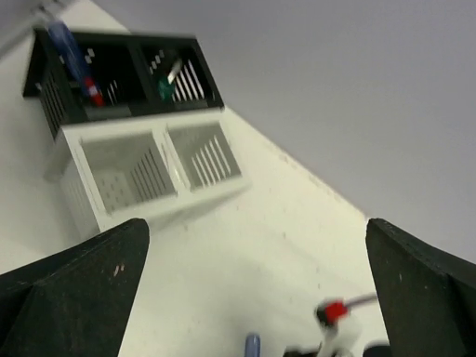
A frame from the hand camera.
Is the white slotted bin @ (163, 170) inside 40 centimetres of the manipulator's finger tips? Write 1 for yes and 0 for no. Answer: 1
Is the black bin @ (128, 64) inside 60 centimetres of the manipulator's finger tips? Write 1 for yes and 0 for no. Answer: 1
